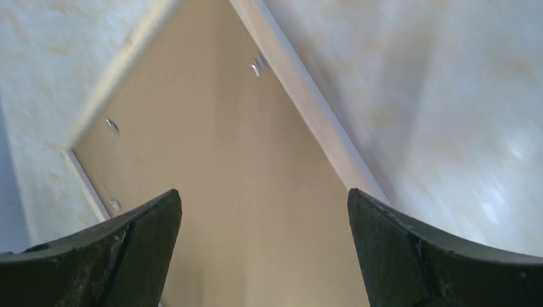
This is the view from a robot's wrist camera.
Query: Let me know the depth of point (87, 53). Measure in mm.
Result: roughly 328 mm
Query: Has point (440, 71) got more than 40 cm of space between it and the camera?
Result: no
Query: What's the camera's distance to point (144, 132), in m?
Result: roughly 0.31 m
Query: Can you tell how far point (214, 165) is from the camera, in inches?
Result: roughly 11 in
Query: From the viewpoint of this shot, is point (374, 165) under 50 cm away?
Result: yes
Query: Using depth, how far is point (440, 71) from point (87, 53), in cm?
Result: roughly 37 cm
